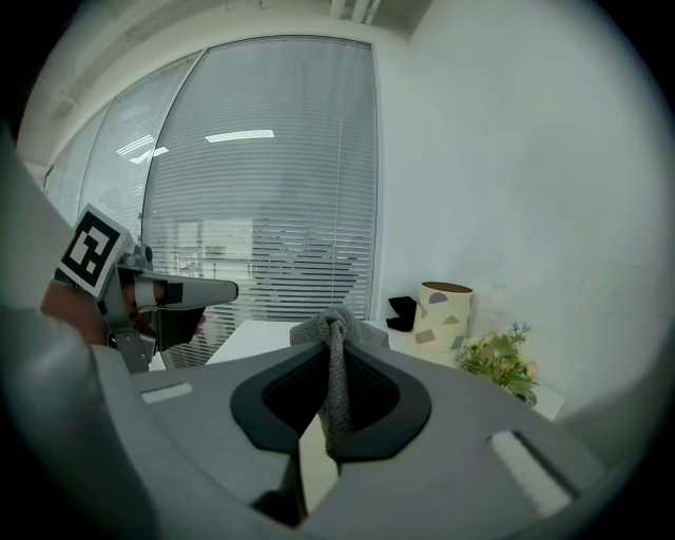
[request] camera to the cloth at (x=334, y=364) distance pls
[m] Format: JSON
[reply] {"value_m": 0.092}
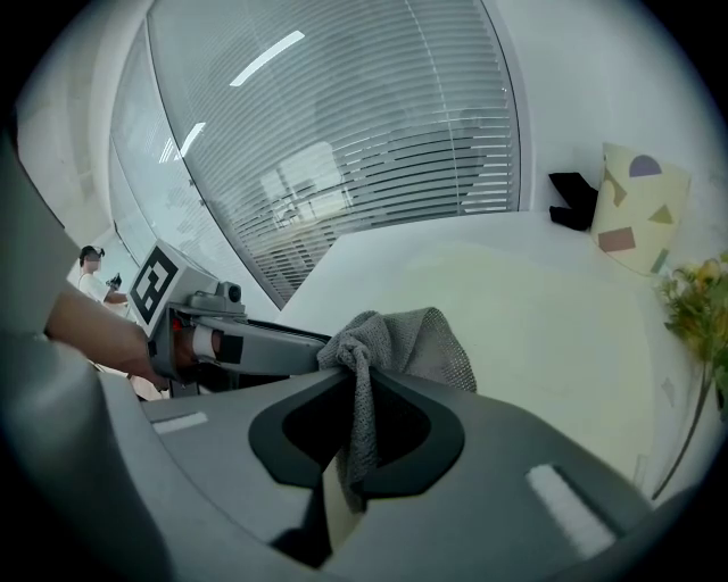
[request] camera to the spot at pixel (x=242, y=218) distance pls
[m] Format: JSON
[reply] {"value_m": 0.599}
